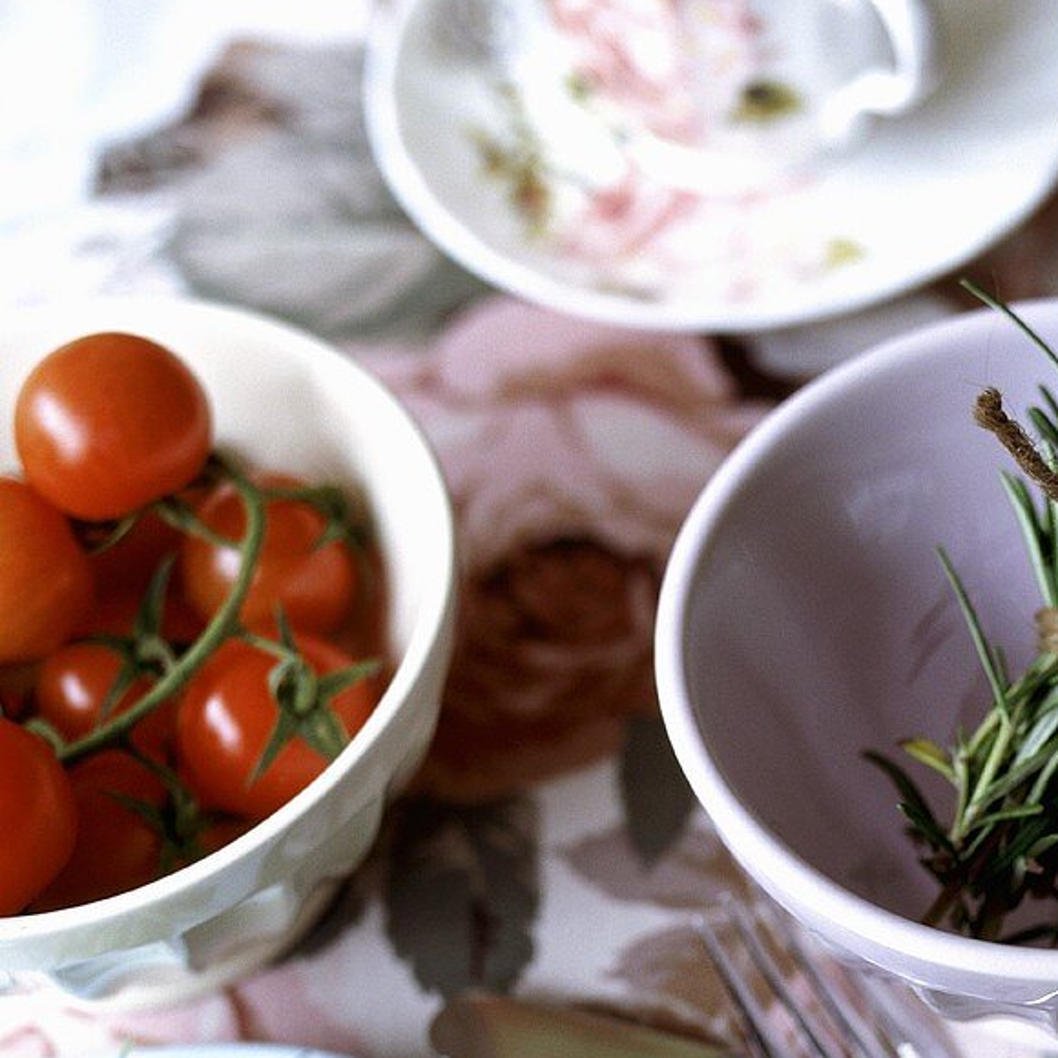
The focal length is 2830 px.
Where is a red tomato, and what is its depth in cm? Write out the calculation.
Position in the image: (248, 726)
Edges: (188, 783), (345, 653)
Apparent size = sqrt((345 - 188)**2 + (783 - 653)**2) = 204 px
Physical size ~ 3.0 cm
Distance = focal length * physical size / apparent size = 2830 * 3.0 / 204 = 41.6 cm
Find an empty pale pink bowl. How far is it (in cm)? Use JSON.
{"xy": [898, 659], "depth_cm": 43.0}
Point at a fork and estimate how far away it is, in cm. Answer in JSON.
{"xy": [830, 1013], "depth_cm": 42.8}
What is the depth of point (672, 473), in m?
0.486
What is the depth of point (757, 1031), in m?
0.430
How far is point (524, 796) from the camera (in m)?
0.458
